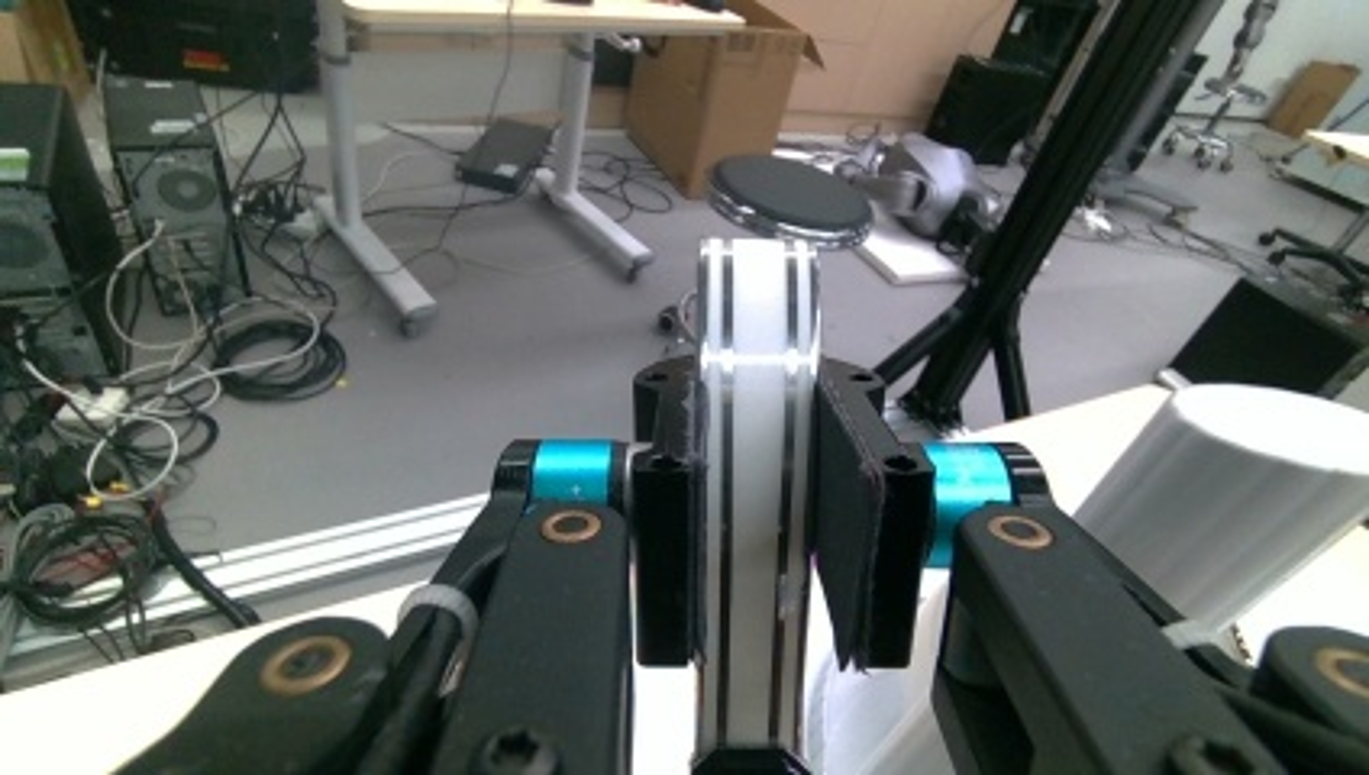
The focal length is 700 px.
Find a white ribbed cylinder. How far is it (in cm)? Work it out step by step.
Location: (1235, 492)
Endpoints: (1155, 585), (1319, 398)
Size in pixels = sqrt((1319 - 1155)^2 + (585 - 398)^2) = 249 px
Actual size: about 2.8 cm
Depth = focal length * actual size / size in pixels = 700 * 2.8 / 249 = 7.9 cm
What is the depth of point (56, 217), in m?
1.031
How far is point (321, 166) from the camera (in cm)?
186.9
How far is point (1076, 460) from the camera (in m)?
0.512
